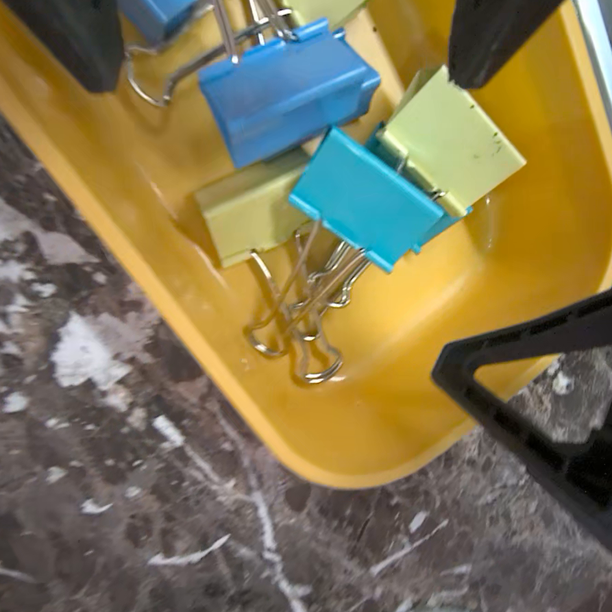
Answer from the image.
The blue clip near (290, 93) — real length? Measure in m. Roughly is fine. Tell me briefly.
0.05 m, roughly.
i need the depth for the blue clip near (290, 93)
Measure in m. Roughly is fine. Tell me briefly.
I'd estimate 0.15 m.
